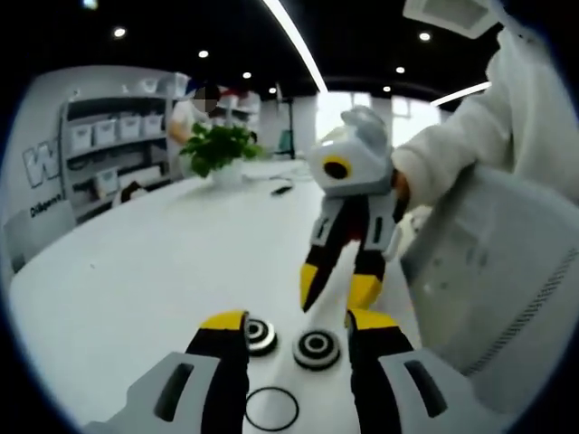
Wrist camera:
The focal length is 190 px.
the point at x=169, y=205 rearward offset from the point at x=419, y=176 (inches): 15.6
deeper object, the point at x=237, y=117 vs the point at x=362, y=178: point at x=237, y=117
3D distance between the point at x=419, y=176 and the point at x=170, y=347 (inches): 14.2
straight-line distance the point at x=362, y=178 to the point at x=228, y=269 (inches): 8.9
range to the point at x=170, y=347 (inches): 5.5
